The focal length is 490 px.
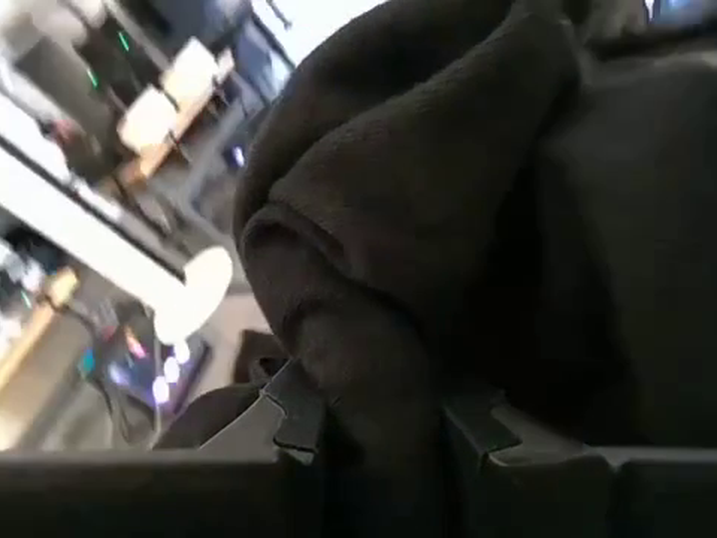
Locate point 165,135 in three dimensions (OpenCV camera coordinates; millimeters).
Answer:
(-1364, -942, 3313)

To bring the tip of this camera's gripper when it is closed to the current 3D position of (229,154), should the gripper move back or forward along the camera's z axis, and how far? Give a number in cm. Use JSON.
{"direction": "forward", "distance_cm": 368.5}

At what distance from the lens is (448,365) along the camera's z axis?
0.087 m

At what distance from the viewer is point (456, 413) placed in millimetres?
69

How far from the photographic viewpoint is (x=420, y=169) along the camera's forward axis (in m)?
0.081

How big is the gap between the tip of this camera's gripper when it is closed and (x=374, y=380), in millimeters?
33

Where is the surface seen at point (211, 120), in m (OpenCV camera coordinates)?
(-1.146, -1.155, 3.686)

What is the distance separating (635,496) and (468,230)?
54 millimetres

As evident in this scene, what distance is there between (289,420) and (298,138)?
4.8 centimetres

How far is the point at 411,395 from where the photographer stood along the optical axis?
77 mm

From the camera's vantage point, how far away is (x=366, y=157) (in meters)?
0.080

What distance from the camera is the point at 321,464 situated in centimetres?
6.3

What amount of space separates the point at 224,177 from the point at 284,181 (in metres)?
3.876

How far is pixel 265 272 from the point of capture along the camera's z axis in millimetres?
87

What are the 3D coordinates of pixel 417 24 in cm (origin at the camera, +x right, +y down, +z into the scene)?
(1.0, -4.2, 8.4)

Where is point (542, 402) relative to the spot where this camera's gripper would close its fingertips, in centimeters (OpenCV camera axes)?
(3.7, 0.8, -0.5)

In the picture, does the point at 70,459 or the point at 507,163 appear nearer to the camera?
the point at 70,459

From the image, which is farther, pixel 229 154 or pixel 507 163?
pixel 229 154

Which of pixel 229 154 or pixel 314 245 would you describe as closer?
pixel 314 245

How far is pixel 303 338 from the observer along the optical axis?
0.275ft

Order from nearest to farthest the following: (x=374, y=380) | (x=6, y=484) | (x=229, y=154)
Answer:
(x=6, y=484)
(x=374, y=380)
(x=229, y=154)

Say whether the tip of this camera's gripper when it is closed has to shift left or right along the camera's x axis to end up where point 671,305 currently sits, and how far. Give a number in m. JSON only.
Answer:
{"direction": "right", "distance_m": 0.060}

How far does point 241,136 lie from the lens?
3.858 meters

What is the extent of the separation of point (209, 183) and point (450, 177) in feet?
12.609

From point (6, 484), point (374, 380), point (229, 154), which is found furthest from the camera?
point (229, 154)

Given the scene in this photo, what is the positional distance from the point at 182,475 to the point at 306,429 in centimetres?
3.0

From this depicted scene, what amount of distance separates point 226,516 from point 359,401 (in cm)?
4.2
